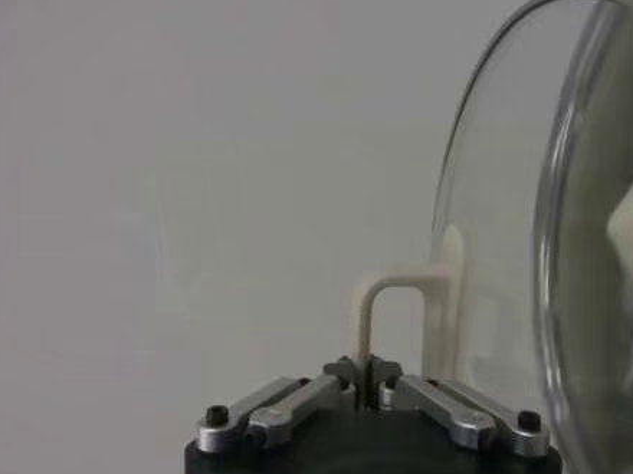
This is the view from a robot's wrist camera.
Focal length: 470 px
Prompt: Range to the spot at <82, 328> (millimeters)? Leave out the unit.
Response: 517

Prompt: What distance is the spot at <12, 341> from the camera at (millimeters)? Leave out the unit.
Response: 520

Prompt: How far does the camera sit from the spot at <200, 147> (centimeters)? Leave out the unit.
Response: 47.4

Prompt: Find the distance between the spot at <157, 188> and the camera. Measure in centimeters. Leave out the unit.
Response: 48.4

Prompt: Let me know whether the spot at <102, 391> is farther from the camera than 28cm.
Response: yep

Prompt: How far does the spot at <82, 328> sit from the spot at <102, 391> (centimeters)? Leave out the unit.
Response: 7.6

